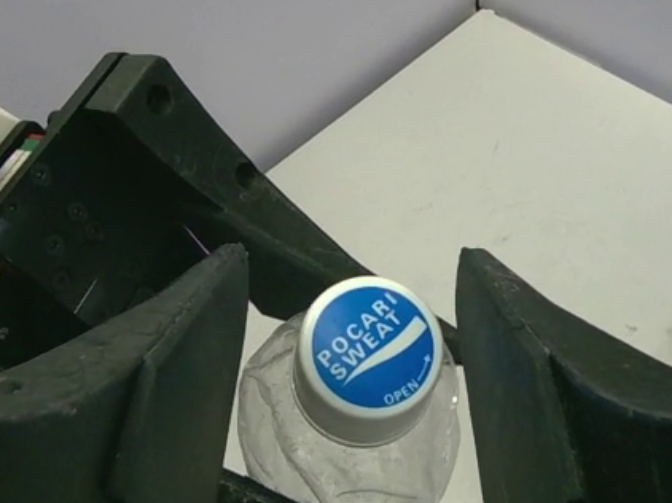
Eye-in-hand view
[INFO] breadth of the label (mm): 24
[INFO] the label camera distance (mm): 139
